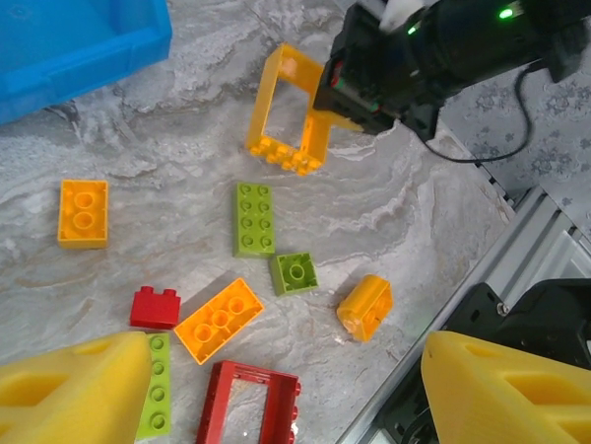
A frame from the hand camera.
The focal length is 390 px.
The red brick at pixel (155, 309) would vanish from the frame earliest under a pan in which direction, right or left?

Right.

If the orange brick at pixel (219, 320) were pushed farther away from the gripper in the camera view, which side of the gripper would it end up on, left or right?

Left.

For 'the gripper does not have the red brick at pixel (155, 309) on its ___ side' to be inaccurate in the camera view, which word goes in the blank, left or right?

Left.

